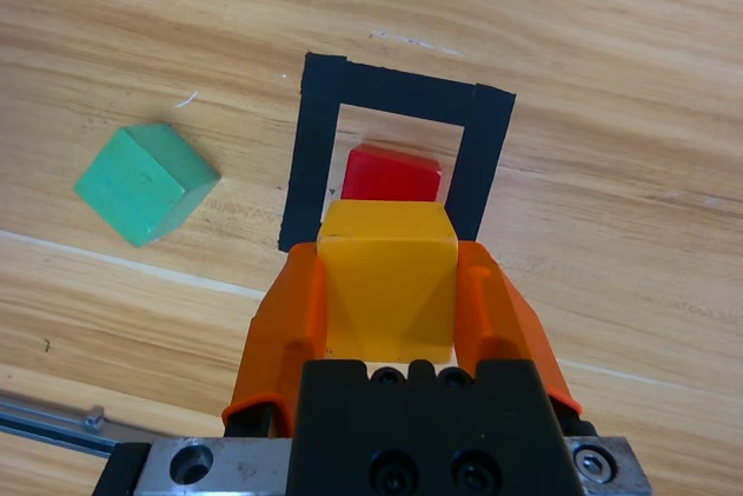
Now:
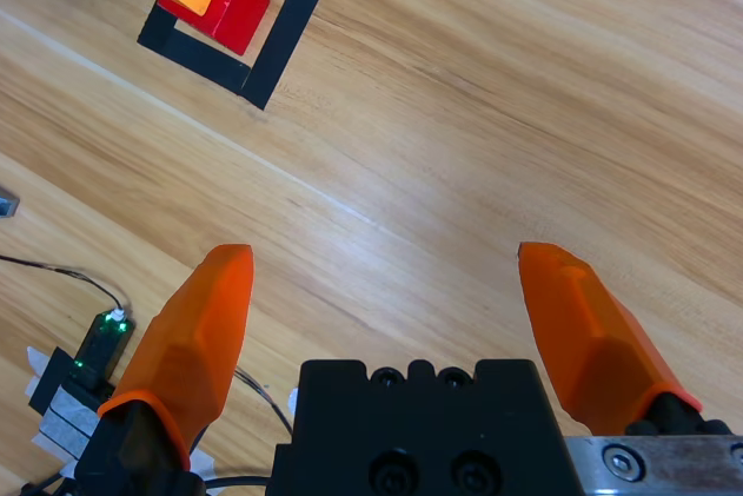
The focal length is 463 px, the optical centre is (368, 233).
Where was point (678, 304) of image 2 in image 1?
out of view
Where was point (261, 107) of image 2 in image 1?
hidden
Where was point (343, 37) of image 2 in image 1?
[543, 183]
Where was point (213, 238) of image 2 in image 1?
hidden
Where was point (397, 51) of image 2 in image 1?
[618, 183]
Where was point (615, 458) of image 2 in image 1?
on the gripper
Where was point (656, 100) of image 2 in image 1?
out of view
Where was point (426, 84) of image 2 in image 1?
[663, 212]
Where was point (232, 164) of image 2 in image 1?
hidden
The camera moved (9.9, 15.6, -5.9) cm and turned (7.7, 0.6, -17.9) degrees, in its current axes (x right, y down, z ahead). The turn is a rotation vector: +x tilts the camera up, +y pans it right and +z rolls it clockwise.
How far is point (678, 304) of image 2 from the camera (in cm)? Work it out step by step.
Same point in image 1: out of view, so can't triangulate
Depth by eye ≈ 27.1 cm
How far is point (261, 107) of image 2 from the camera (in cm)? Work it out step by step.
Same point in image 1: hidden, so can't triangulate
Depth by eye ≈ 30.0 cm
